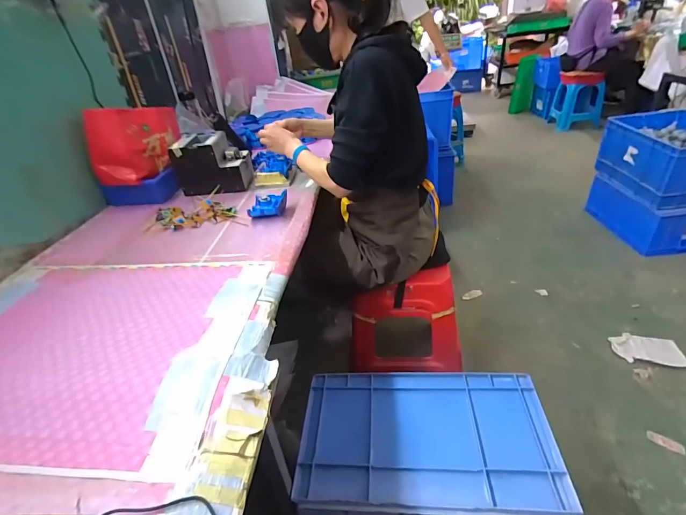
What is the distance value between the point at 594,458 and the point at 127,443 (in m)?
1.215

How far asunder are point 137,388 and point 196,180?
70.3 centimetres

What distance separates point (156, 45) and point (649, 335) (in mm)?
2166

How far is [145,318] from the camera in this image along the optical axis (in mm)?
618

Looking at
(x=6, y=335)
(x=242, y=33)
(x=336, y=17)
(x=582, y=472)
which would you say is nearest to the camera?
(x=6, y=335)

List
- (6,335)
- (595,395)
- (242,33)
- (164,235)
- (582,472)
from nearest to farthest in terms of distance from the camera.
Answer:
(6,335)
(164,235)
(582,472)
(595,395)
(242,33)

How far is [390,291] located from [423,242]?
0.569 ft

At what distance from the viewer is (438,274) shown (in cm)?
106.7

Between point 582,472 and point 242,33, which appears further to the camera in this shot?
point 242,33

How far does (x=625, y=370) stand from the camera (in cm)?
129.2

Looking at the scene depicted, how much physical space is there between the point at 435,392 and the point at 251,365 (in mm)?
514

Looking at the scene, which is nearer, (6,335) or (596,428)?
(6,335)

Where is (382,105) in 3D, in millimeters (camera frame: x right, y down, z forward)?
(85, -325, 781)

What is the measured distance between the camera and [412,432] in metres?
0.785

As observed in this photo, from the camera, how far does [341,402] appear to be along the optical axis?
84.9cm

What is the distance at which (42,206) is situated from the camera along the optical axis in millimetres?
891

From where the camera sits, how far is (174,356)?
535mm

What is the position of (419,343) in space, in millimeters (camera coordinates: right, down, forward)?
(285, 320, 1368)

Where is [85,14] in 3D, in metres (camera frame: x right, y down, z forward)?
(-0.720, -0.680, 1.024)

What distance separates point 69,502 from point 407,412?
2.038 ft

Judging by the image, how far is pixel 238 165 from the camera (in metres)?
1.051

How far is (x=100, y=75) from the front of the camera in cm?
107.4

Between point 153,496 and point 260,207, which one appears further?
point 260,207
